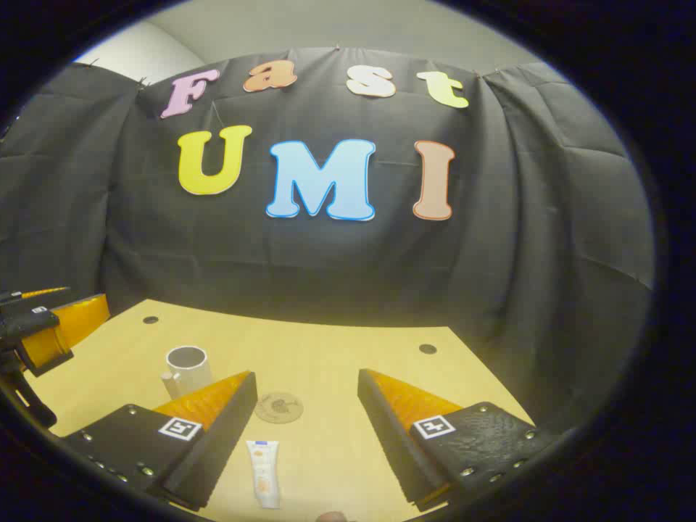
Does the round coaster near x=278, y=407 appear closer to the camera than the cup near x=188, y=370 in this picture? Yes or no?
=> No.
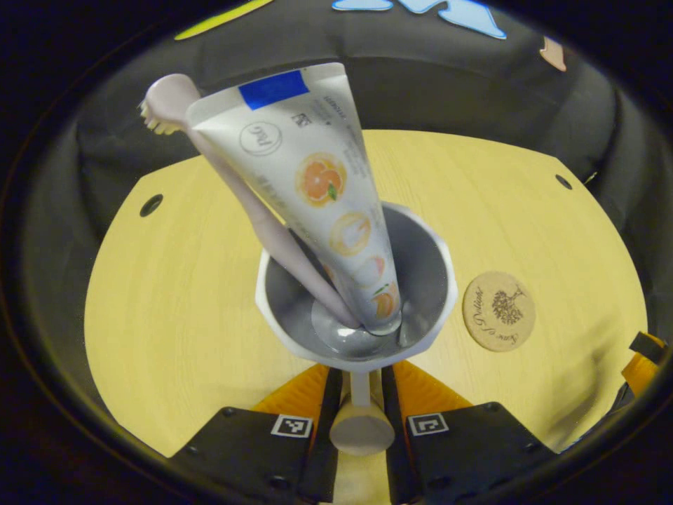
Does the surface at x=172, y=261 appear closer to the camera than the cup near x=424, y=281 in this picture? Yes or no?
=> No.
